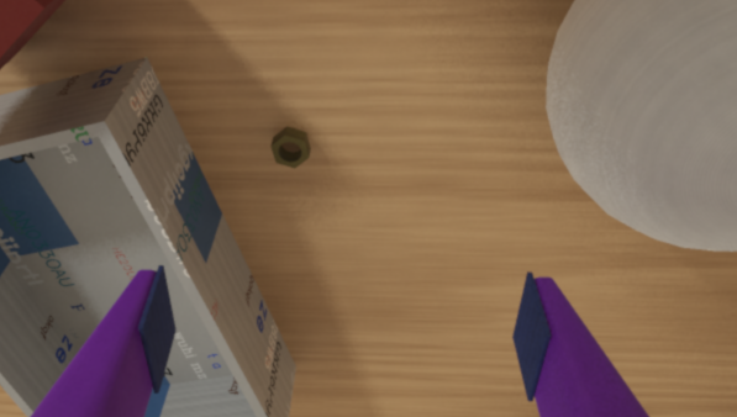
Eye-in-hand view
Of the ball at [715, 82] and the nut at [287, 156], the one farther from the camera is the nut.
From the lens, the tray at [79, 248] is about 217 millimetres away.
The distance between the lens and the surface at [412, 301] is 230 millimetres.
